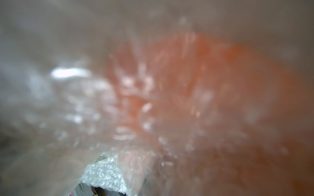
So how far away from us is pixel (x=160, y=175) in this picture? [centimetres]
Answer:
6.9cm from the camera.
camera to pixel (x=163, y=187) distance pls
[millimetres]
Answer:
61mm, roughly.
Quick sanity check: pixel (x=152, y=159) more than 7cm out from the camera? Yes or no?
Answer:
yes
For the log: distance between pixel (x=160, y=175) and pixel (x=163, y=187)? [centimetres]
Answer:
Close to 0.8cm.
